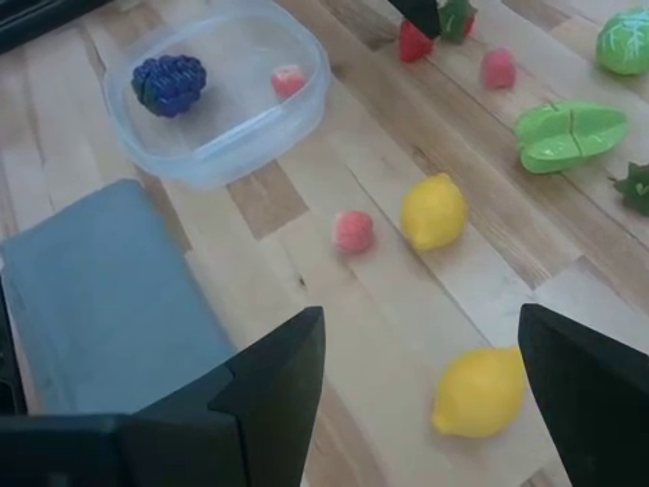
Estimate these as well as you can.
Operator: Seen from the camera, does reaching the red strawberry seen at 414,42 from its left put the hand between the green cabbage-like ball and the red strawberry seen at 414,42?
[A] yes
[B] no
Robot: B
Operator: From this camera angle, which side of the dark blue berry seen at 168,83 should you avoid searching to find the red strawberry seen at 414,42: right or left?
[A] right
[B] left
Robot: B
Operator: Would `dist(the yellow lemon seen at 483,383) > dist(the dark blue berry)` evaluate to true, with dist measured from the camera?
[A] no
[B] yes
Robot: A
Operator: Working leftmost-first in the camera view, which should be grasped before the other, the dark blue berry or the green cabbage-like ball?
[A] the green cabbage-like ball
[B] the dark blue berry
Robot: B
